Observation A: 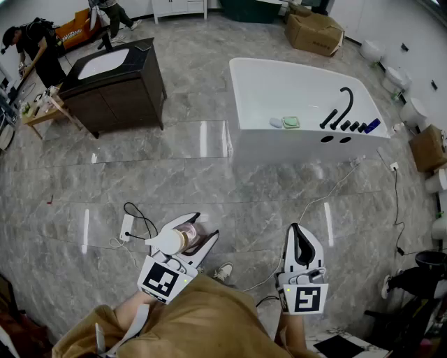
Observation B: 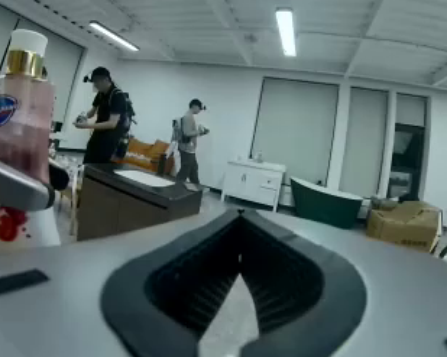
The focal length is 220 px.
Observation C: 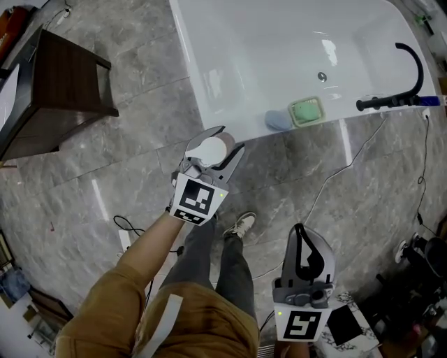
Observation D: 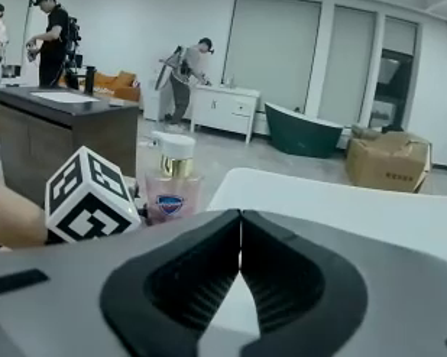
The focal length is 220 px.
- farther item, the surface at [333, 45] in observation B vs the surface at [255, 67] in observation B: surface at [255, 67] in observation B
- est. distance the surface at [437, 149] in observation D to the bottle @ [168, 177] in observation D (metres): 4.75
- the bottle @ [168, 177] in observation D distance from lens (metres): 0.26
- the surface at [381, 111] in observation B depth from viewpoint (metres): 3.39
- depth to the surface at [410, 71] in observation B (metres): 2.77
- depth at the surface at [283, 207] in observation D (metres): 0.95
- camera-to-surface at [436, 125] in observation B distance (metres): 2.95
